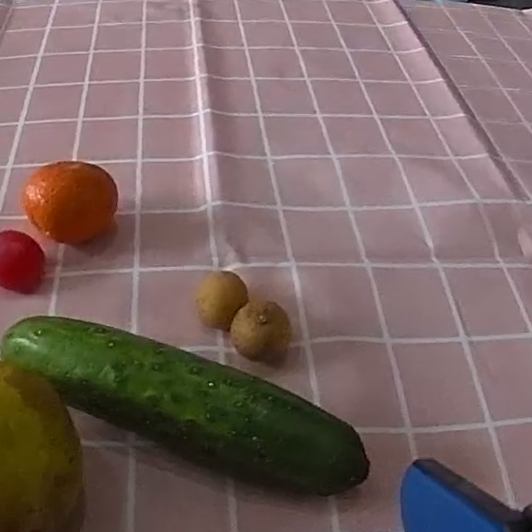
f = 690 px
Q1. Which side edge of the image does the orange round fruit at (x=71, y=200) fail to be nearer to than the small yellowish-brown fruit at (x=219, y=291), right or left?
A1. right

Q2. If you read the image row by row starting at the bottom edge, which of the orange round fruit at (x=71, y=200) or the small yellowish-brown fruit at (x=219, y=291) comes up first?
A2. the small yellowish-brown fruit

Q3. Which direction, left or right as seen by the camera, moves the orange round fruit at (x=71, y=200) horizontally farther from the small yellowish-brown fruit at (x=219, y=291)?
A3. left

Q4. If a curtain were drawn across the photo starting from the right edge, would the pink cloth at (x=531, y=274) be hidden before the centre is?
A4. yes

